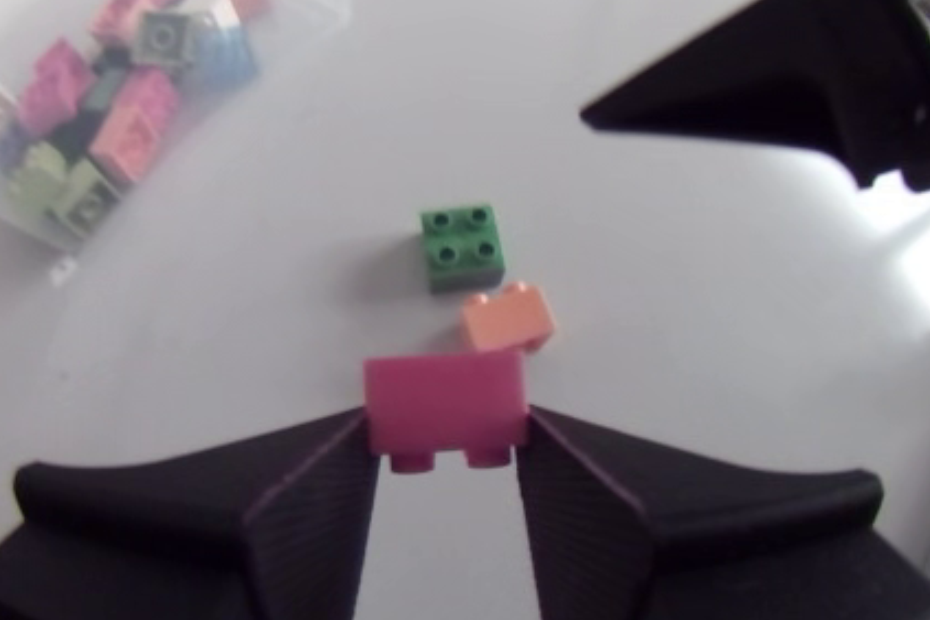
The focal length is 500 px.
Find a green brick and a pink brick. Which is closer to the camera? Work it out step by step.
Green brick: pixel (465, 247), depth: about 20.6 cm
Pink brick: pixel (447, 407), depth: about 9.4 cm
Compare the depths: 9.4 < 20.6
Answer: pink brick
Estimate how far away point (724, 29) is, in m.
0.090
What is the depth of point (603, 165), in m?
0.246
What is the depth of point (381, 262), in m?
0.224
